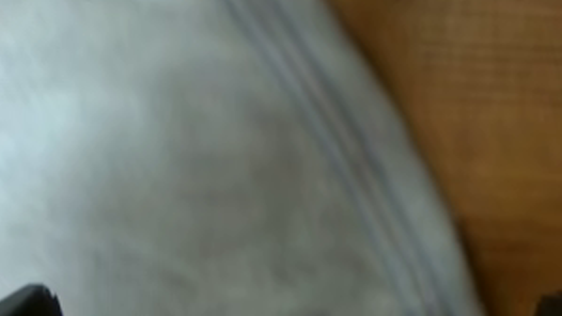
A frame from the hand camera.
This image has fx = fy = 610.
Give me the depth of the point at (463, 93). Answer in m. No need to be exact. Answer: 0.13 m
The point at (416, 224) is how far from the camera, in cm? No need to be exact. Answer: 14 cm
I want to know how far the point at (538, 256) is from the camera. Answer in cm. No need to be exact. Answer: 14 cm
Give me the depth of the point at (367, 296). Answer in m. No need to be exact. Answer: 0.15 m
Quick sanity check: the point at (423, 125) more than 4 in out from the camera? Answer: yes
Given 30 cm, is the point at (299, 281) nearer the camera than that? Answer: yes
